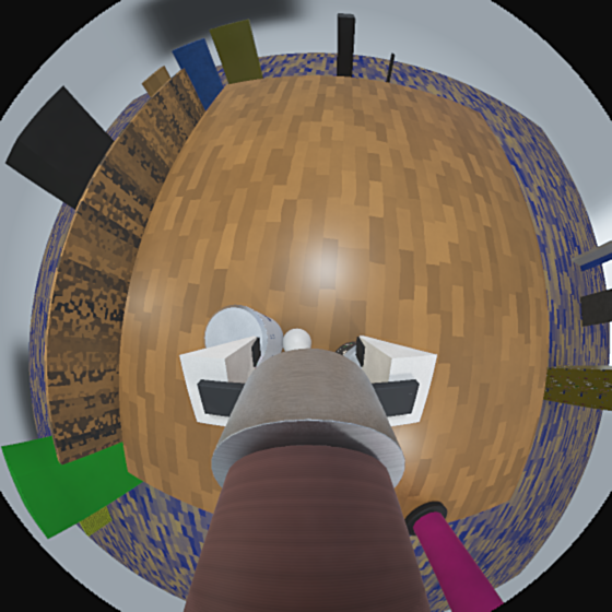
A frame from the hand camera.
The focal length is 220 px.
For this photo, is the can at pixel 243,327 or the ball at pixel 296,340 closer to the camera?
can
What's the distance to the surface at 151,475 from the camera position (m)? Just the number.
0.295
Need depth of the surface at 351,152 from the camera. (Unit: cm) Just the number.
37.8
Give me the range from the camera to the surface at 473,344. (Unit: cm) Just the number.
30.2
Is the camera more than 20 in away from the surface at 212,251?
No
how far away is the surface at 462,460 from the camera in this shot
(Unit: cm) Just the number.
26.7
